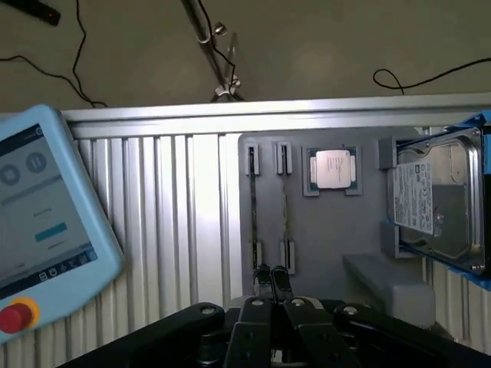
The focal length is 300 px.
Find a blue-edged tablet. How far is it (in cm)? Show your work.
Location: (60, 251)
Opposite edges: (61, 116), (61, 317)
Apparent span = 317 - 116 = 201 px
Real span: about 22.3 cm
Depth = focal length * real span / apparent span = 300 * 22.3 / 201 = 33.3 cm
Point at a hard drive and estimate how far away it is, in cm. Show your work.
Location: (437, 183)
Opposite edges: (433, 136), (442, 260)
Apparent span = sqrt((442 - 433)^2 + (260 - 136)^2) = 124 px
Real span: about 10.1 cm
Depth = focal length * real span / apparent span = 300 * 10.1 / 124 = 24.4 cm
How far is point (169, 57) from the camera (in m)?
1.195
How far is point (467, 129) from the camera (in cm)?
20.8
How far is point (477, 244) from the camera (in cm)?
19.9
